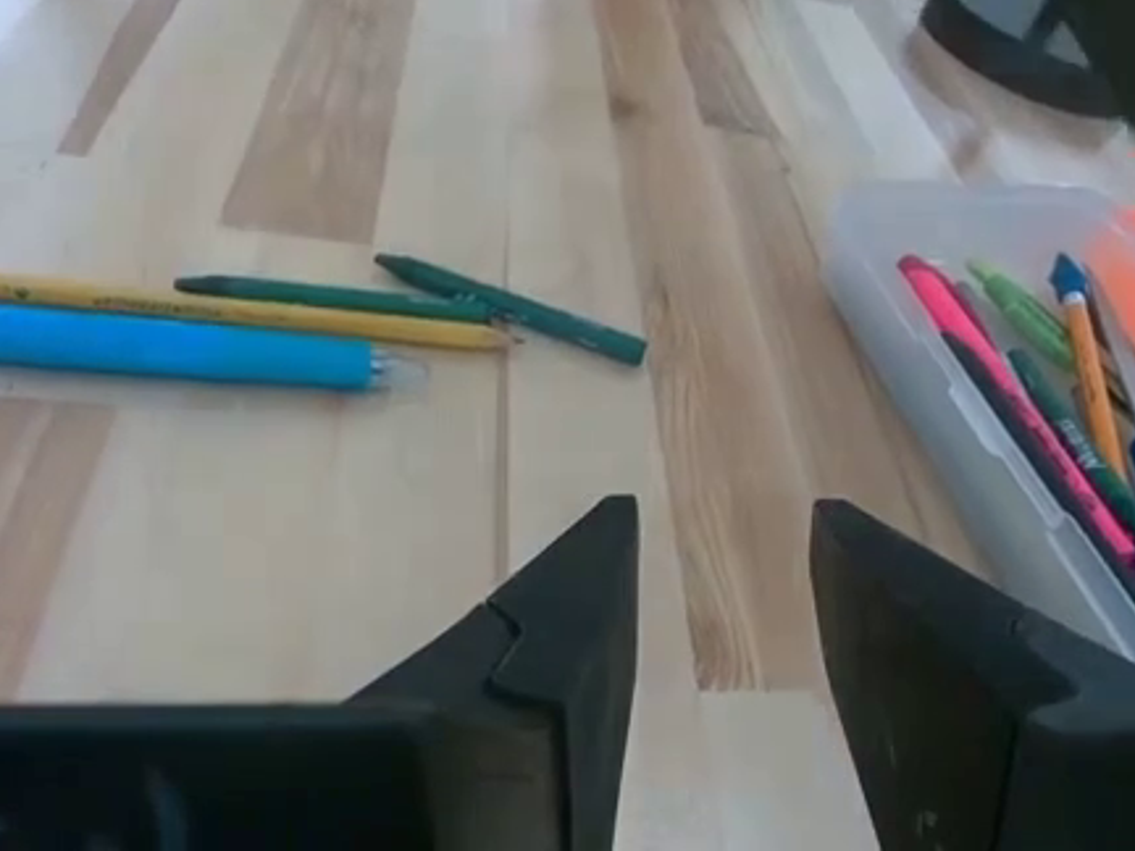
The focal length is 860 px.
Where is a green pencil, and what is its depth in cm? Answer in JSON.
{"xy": [243, 287], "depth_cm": 24.1}
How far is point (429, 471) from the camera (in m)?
0.221
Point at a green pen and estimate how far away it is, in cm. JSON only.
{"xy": [429, 277], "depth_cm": 26.5}
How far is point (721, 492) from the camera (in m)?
0.241
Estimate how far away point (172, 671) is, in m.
0.172
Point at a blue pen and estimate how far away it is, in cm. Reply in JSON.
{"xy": [40, 337], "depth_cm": 20.6}
